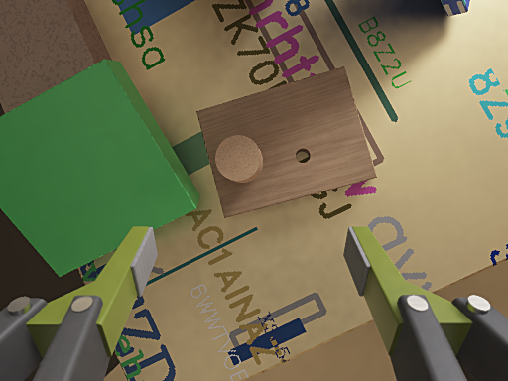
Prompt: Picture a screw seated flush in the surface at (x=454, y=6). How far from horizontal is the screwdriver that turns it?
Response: About 0°.

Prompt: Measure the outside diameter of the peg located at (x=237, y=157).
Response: About 2.3 centimeters.

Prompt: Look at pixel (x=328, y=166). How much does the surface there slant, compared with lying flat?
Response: About 0°.

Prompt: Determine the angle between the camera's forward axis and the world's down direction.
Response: About 6°.

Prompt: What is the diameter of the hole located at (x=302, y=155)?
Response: About 0.8 centimeters.

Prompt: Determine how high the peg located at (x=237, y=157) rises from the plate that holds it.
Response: About 1.7 centimeters.

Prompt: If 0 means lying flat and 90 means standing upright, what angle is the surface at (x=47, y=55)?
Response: About 0°.

